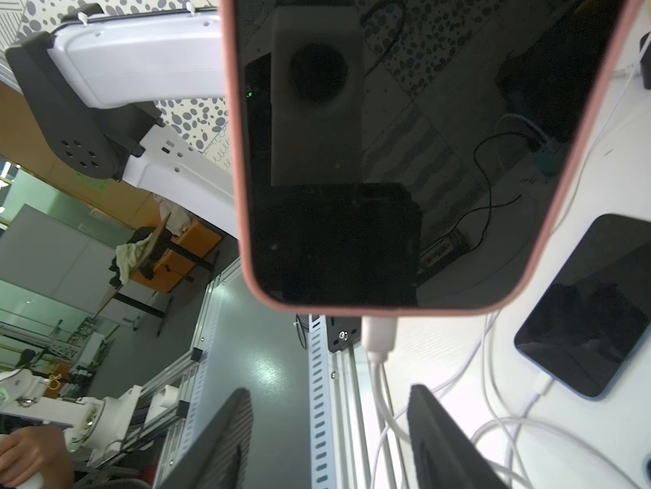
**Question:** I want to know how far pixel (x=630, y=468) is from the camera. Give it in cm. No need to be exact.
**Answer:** It's about 21 cm away.

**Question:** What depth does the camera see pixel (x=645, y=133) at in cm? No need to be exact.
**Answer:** Roughly 30 cm from the viewpoint.

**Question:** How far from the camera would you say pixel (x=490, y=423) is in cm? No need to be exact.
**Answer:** That's 28 cm.

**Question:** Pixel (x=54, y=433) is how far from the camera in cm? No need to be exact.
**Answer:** The depth is 66 cm.

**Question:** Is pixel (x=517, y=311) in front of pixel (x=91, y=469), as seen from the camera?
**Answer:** Yes

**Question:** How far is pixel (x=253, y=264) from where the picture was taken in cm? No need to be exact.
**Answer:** About 7 cm from the camera.

